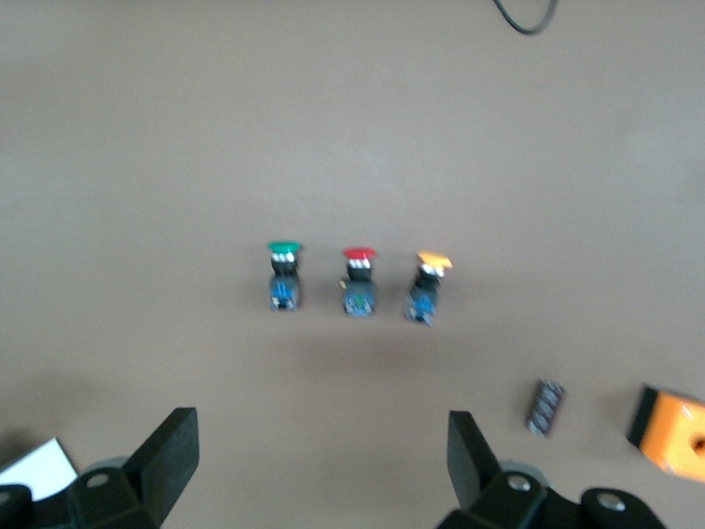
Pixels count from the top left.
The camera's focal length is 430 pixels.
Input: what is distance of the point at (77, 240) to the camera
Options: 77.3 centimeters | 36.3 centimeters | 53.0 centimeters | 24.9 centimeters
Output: 53.0 centimeters
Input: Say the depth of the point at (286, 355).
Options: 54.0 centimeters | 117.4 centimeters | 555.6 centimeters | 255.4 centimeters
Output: 54.0 centimeters
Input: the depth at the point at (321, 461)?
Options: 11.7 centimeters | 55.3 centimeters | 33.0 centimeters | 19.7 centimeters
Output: 55.3 centimeters
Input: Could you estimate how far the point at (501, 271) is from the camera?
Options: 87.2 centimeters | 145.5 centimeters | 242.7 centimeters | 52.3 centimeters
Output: 52.3 centimeters
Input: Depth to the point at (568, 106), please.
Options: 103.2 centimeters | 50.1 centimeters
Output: 50.1 centimeters
